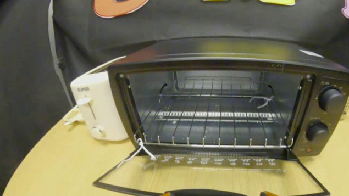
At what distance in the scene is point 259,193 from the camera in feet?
0.618

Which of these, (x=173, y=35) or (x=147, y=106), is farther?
(x=173, y=35)

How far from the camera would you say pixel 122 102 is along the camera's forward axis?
0.249 m

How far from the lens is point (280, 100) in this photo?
0.874 feet

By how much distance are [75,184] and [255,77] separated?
1.509 ft

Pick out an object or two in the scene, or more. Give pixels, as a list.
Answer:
- white string tag (141, 145)

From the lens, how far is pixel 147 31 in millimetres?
613

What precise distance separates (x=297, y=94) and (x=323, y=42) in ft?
1.744

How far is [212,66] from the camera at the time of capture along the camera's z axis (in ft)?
0.632

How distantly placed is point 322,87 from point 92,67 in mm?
787

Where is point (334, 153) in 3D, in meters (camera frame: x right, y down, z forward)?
(0.282, 0.102, 0.213)

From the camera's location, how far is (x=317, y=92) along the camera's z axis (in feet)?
0.536

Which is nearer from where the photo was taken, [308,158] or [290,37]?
[308,158]

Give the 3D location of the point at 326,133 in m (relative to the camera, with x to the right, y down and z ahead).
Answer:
(0.197, 0.045, 0.170)

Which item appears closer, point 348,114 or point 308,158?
point 308,158

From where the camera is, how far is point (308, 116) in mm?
179

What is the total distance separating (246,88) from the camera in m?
0.407

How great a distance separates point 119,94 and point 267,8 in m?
0.574
